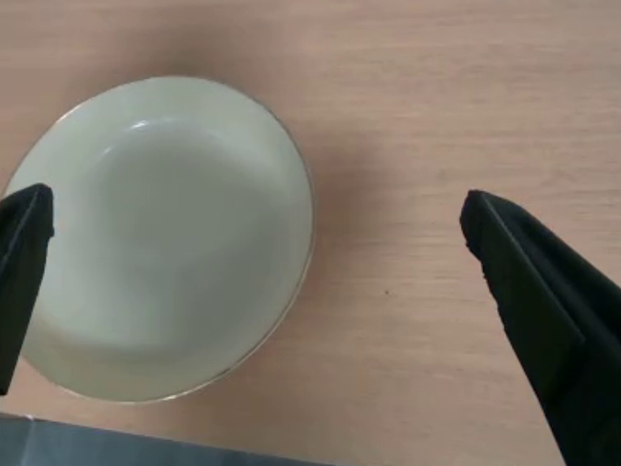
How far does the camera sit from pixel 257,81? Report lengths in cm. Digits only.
24.5
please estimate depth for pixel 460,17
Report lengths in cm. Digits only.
24.5
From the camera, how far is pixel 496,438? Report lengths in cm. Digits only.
18.7
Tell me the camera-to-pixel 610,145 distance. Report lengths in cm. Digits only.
21.8
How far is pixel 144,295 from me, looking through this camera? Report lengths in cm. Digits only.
21.4
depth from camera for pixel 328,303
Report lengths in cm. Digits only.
20.7
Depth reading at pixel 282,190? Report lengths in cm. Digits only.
22.4
